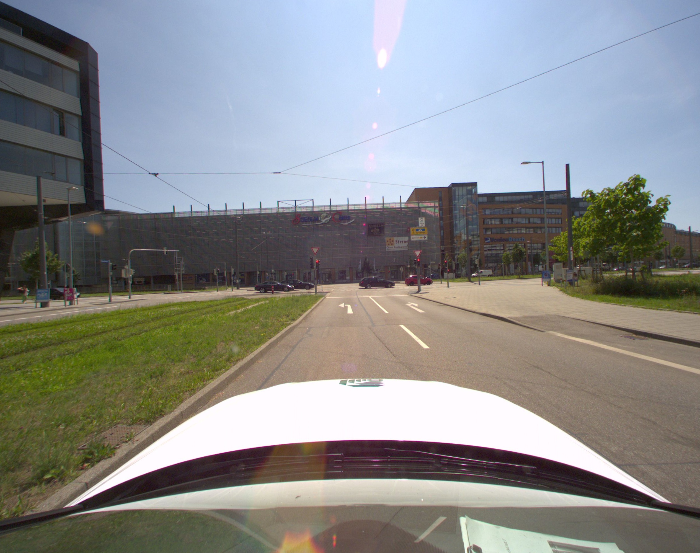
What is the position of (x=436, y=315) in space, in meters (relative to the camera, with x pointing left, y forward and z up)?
(-3.45, 10.69, -1.55)

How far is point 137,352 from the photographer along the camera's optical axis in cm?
558

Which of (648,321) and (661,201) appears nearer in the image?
(648,321)

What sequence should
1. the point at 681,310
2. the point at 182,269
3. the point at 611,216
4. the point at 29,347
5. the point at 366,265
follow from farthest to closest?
1. the point at 366,265
2. the point at 182,269
3. the point at 611,216
4. the point at 681,310
5. the point at 29,347

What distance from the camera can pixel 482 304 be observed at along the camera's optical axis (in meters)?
12.6

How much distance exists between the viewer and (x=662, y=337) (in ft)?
19.5

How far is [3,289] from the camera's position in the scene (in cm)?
2431

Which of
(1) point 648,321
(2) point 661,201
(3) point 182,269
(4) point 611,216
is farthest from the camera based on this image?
(3) point 182,269

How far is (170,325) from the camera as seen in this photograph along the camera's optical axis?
959 centimetres

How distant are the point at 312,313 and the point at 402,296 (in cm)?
1121

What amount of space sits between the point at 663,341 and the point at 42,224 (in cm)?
3145

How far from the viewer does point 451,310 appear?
12.2 meters

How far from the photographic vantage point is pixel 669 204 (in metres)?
12.5

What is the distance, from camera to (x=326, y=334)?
753 centimetres

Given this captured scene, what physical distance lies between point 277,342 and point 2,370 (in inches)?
181

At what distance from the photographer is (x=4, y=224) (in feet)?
77.6

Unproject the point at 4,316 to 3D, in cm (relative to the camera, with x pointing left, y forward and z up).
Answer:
(1820, 1465, -206)

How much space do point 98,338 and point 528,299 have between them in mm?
16608

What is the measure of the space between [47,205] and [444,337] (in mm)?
32927

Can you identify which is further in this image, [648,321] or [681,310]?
[681,310]

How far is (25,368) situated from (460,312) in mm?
12017

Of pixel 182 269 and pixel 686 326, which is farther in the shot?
pixel 182 269

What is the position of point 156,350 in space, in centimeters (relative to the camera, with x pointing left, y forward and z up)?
(396, 562, -150)
